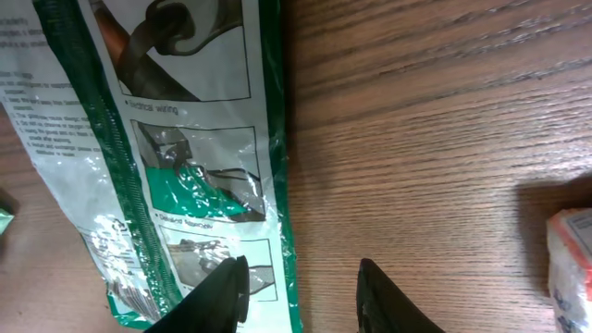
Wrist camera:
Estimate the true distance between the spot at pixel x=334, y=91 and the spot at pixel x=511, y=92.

Around 50 millimetres, point to point.

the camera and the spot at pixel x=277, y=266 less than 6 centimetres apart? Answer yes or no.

no

